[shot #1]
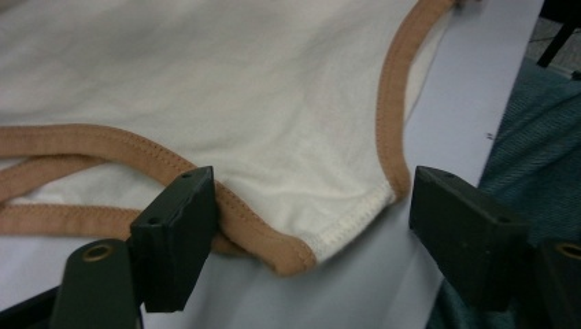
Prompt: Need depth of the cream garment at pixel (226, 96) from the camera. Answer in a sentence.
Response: The camera is 5.1 inches from the cream garment at pixel (226, 96).

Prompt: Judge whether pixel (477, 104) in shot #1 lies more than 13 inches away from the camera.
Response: No

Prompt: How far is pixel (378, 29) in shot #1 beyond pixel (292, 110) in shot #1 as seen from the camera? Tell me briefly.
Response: 0.9 inches, approximately.

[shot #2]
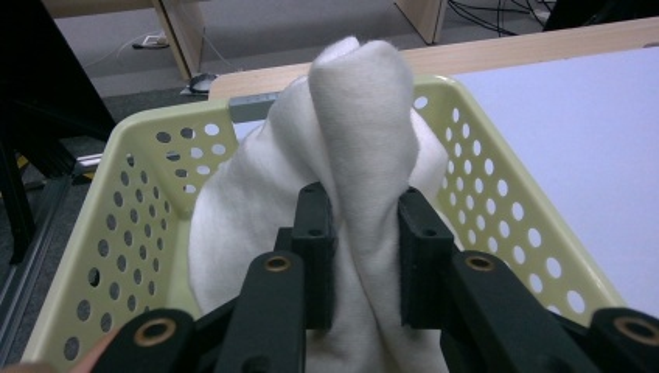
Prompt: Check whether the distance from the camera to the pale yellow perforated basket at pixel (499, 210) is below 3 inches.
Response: No

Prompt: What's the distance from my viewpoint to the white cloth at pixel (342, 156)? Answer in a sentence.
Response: The camera is 3.4 inches from the white cloth at pixel (342, 156).

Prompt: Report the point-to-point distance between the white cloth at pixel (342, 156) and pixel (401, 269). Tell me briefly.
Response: Somewhere around 1.3 inches.

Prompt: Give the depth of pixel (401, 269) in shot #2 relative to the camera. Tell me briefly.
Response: 3.4 inches or so.

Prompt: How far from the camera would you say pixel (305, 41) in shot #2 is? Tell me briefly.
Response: Depth: 71.7 inches.

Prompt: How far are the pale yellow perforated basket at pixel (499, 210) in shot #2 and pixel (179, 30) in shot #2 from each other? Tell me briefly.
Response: Around 65.8 inches.

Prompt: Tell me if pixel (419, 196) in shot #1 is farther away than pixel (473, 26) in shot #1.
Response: No

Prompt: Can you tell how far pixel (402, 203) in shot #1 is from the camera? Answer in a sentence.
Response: It's roughly 4.3 inches from the lens.

